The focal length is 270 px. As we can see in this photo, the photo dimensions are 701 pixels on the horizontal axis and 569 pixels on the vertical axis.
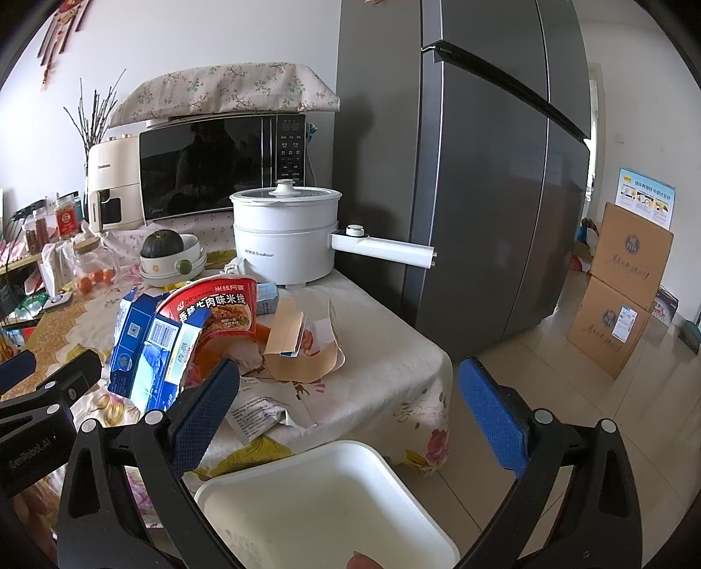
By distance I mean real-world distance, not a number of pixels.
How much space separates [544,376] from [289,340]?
2.861 ft

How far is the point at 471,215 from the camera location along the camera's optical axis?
1.750 feet

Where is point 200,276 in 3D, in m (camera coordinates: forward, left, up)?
(0.561, 0.350, 0.021)

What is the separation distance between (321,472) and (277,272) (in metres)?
0.367

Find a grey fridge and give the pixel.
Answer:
(482, 175)

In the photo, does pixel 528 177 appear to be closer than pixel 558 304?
Yes

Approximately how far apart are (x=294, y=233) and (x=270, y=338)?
0.239 metres

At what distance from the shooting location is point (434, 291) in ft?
1.922

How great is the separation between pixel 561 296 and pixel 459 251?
4.096 ft

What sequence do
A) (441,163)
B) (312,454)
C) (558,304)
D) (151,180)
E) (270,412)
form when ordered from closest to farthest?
1. (270,412)
2. (312,454)
3. (441,163)
4. (151,180)
5. (558,304)

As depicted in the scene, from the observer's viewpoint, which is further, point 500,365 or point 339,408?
point 500,365

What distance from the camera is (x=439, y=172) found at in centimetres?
46.1

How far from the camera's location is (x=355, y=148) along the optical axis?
768mm

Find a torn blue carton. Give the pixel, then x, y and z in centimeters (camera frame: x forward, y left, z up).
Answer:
(149, 350), at (25.7, 24.7, -7.9)

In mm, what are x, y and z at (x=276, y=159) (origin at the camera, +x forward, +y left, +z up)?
(632, 193, 330)

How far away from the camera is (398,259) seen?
50.3 centimetres

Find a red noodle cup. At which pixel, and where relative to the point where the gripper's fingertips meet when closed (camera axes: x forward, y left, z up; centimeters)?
[214,306], offset (16.0, 16.2, 1.2)

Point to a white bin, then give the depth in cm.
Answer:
(324,503), 31.4 cm

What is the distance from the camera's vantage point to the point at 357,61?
65.2cm

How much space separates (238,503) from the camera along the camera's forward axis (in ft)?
0.773

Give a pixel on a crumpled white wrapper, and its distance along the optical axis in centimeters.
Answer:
(258, 412), 23.7 centimeters

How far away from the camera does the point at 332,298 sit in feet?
1.677
